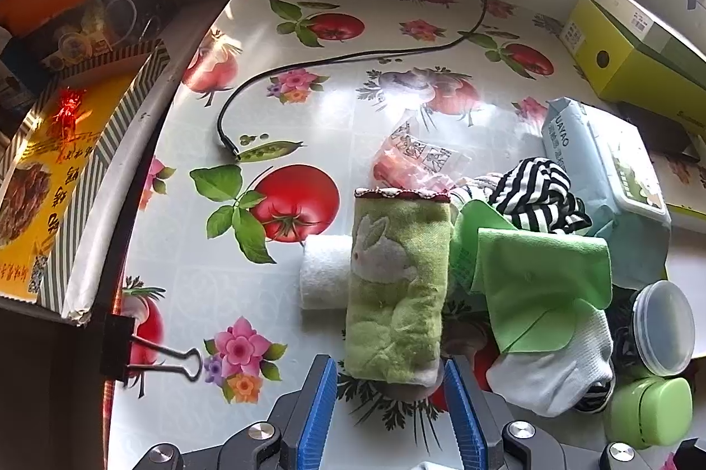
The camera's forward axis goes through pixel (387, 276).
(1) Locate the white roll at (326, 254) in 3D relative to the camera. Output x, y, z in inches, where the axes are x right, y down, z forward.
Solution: (-1.5, -0.6, 8.5)
